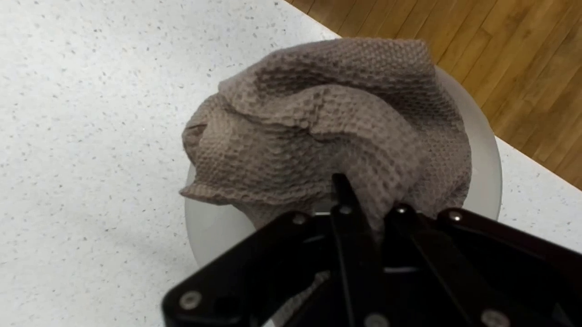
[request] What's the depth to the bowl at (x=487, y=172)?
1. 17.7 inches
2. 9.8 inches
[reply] 2. 9.8 inches
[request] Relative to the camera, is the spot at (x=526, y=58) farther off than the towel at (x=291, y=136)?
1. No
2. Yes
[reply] 2. Yes
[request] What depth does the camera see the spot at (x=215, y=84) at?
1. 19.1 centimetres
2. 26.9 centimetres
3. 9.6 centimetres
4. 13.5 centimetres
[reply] 2. 26.9 centimetres
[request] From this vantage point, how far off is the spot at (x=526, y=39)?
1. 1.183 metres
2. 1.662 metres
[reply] 1. 1.183 metres
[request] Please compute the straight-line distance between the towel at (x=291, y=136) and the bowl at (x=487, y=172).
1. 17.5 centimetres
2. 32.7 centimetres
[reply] 1. 17.5 centimetres
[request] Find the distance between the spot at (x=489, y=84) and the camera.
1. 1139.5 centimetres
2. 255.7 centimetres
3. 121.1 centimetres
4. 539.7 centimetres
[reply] 3. 121.1 centimetres
